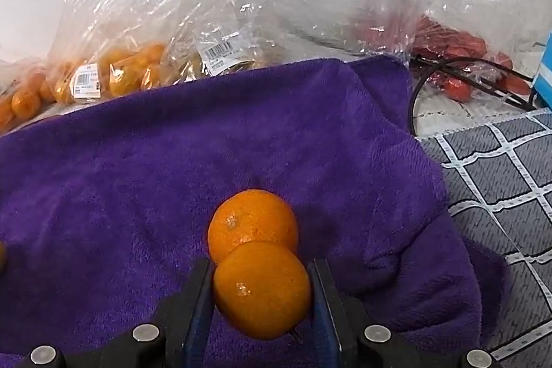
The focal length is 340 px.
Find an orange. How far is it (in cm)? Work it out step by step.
Pixel: (262, 285)
Opposite edges: (226, 319), (298, 260)
Apparent size = √((298 - 226)² + (319 - 260)²) = 93 px
Real size ≈ 2.9 cm
Distance from the camera = focal length × real size / apparent size = 340 × 2.9 / 93 = 10.6 cm
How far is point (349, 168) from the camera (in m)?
0.188
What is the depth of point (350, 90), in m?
0.206
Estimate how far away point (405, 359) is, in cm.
6.5
